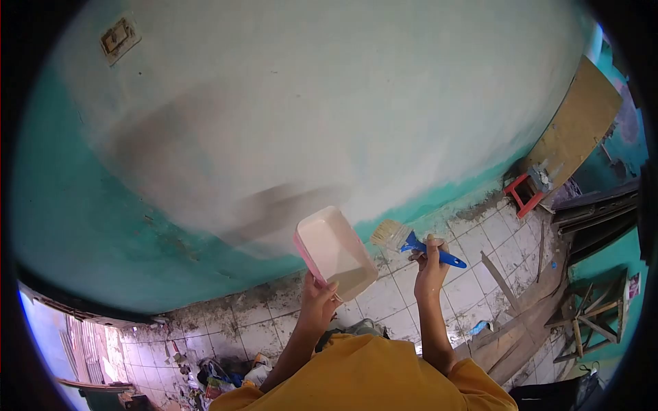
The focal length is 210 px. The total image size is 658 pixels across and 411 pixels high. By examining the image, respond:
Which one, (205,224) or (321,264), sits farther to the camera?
(205,224)

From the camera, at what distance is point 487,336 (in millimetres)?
1042

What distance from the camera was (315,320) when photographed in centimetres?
34.9

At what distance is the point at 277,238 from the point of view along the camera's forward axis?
900 mm

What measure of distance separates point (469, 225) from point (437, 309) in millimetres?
1463

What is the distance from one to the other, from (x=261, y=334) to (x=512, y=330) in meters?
1.984

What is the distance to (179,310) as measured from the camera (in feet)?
4.172

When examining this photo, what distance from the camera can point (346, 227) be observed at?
444 mm

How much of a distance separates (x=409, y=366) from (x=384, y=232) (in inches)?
10.15

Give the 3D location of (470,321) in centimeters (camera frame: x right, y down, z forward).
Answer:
(101.6, 80.2, 115.2)

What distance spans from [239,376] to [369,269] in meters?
1.287

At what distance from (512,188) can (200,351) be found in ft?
9.933

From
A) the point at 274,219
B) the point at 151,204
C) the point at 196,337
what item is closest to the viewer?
the point at 151,204

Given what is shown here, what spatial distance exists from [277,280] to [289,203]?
36.97 inches

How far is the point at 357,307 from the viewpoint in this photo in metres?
1.305

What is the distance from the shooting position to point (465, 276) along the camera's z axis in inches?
51.11

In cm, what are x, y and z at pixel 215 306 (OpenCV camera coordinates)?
(-90.9, 73.0, 132.7)

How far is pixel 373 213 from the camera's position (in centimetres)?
103.2

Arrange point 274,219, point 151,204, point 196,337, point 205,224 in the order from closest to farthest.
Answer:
1. point 151,204
2. point 205,224
3. point 274,219
4. point 196,337

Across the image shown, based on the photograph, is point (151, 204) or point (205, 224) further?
point (205, 224)

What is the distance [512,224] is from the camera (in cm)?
142.0

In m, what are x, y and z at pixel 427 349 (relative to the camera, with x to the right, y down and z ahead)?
(0.200, 0.290, 0.344)
